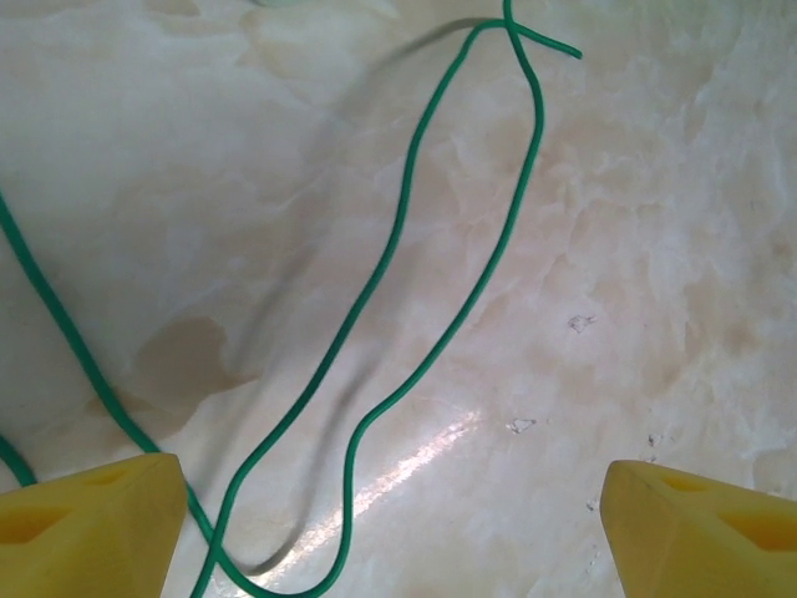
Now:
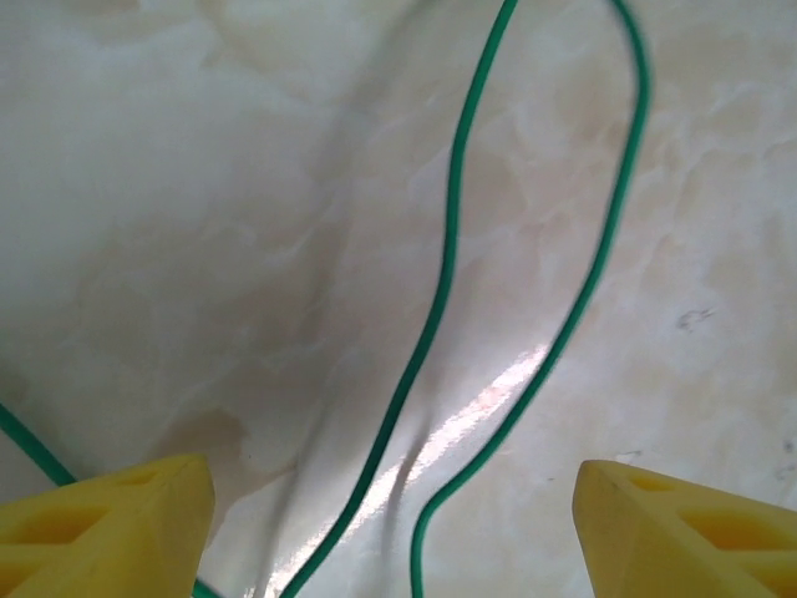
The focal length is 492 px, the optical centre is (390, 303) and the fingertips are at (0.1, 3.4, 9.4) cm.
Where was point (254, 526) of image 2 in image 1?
[219, 420]
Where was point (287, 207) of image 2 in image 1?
[282, 174]
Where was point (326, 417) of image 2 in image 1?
[290, 341]
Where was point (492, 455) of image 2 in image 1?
[412, 395]
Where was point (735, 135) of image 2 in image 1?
[615, 191]
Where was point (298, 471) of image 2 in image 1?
[262, 380]
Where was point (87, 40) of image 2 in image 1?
[158, 28]
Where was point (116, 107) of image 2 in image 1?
[169, 79]
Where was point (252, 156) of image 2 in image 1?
[262, 133]
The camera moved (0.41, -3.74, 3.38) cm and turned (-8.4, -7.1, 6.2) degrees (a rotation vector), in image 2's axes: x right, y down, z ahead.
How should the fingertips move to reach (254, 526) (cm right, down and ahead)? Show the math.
Same point in image 1: (219, 420)
Lens distortion: small
Corrected for the turn = (219, 420) rotated by (8.4, 7.1, -6.2) degrees = (297, 357)
Parallax in y = 357 - 526 = -169 px
Pixels from centre = 357 - 303 = 54 px
Depth = (focal length × move down - pixels from centre × move ahead) / parallax = (492 × (-3.74) - 54 × 3.38) / (-169) = (-1840.08 - 182.52) / (-169) = -2022.6 / (-169) = 12.0 cm
Right of the camera = (x - centre x) × depth / focal length = (254 - 390) × 12.0 / 492 = -3.3 cm
Down from the camera = (y - centre y) × depth / focal length = (526 - 303) × 12.0 / 492 = 5.4 cm
Offset = (right, down, depth) - fingertips = (-3.3, 5.4, 12.0) - (0.1, 3.4, 9.4) = (-3.4, 2.0, 2.6) cm
Would closing now pinch that exact spot? no
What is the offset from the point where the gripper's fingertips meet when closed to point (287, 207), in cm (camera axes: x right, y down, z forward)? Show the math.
Same point in image 1: (282, 174)
Lens distortion: small
Corrected for the turn = (282, 174) rotated by (8.4, 7.1, -6.2) degrees = (323, 107)
Parallax in y = 107 - 207 = -100 px
Pixels from centre = 107 - 303 = -196 px
Depth = (focal length × move down - pixels from centre × move ahead) / parallax = (492 × (-3.74) - (-196) × 3.38) / (-100) = (-1840.08 - (-662.48)) / (-100) = -1177.6 / (-100) = 11.8 cm
Right of the camera = (x - centre x) × depth / focal length = (287 - 390) × 11.8 / 492 = -2.5 cm
Down from the camera = (y - centre y) × depth / focal length = (207 - 303) × 11.8 / 492 = -2.3 cm
Offset = (right, down, depth) - fingertips = (-2.5, -2.3, 11.8) - (0.1, 3.4, 9.4) = (-2.6, -5.7, 2.4) cm
Would closing now pinch that exact spot? no
